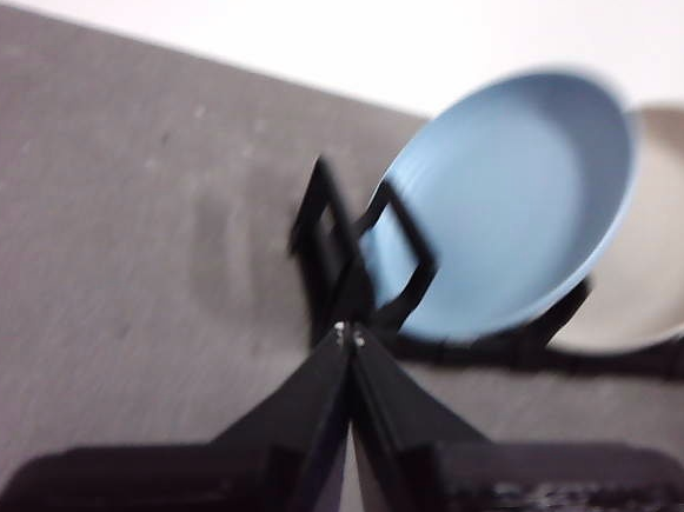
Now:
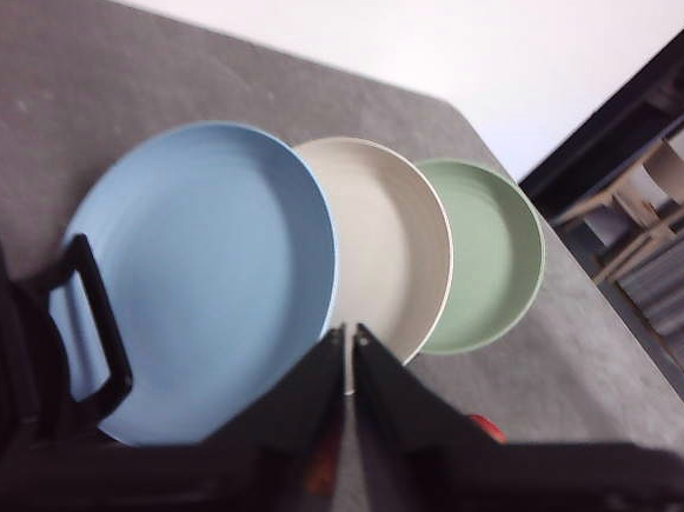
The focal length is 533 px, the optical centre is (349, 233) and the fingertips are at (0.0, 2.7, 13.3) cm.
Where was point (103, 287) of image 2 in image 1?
[410, 209]
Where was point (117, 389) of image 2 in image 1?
[426, 272]
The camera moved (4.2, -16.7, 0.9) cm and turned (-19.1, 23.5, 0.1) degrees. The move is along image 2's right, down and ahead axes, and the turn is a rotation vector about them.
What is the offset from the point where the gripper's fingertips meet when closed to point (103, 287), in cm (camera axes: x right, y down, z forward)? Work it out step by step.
Same point in image 1: (410, 209)
Lens distortion: small
Corrected for the turn = (410, 209) rotated by (19.1, -23.5, -0.1) degrees = (180, 14)
Disparity in y = 14 - 287 = -273 px
Pixels from centre = 14 - 233 = -219 px
Depth = (focal length · move down - pixels from centre · move ahead) / disparity = (533 · (-16.7) - (-219) · 0.9) / (-273) = (-8901.1 - (-197.1)) / (-273) = -8704 / (-273) = 31.9 cm
Right of the camera = (x - centre x) · depth / focal length = (103 - 349) · 31.9 / 533 = -14.7 cm
Down from the camera = (y - centre y) · depth / focal length = (287 - 233) · 31.9 / 533 = 3.2 cm
Offset = (right, down, depth) - fingertips = (-14.7, 3.2, 31.9) - (0.0, 2.7, 13.3) = (-14.7, 0.5, 18.6) cm
Would closing now pinch that exact spot? no
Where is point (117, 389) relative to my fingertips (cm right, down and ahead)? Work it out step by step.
Same point in image 1: (426, 272)
Lens distortion: small
Corrected for the turn = (426, 272) rotated by (19.1, -23.5, -0.1) degrees = (200, 87)
Disparity in y = 87 - 389 = -302 px
Pixels from centre = 87 - 233 = -146 px
Depth = (focal length · move down - pixels from centre · move ahead) / disparity = (533 · (-16.7) - (-146) · 0.9) / (-302) = (-8901.1 - (-131.4)) / (-302) = -8769.7 / (-302) = 29.0 cm
Right of the camera ≈ -12.5 cm
Down from the camera ≈ 8.4 cm
Offset = (right, down, depth) - fingertips = (-12.5, 8.4, 29.0) - (0.0, 2.7, 13.3) = (-12.5, 5.7, 15.7) cm
Would closing now pinch that exact spot? no
